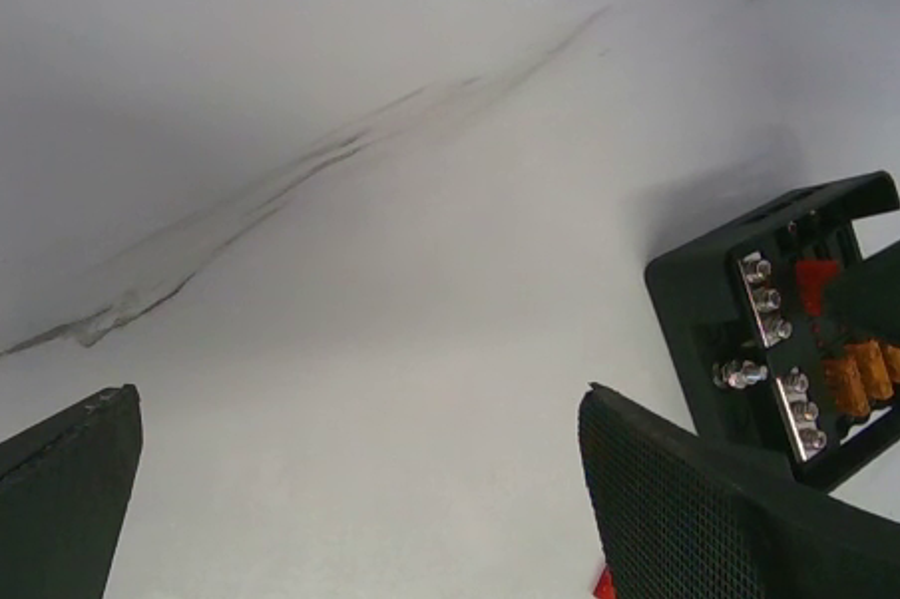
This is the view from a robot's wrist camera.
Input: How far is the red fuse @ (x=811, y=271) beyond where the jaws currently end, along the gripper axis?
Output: Approximately 86 millimetres.
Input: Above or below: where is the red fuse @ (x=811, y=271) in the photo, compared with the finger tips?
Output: Above.
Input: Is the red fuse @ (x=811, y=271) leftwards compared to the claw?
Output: no
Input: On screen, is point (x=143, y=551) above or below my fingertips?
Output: Below.
